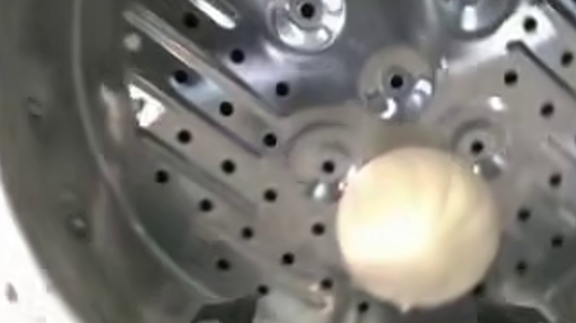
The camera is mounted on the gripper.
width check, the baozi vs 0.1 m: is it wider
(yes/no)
no
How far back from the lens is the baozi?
about 0.249 m
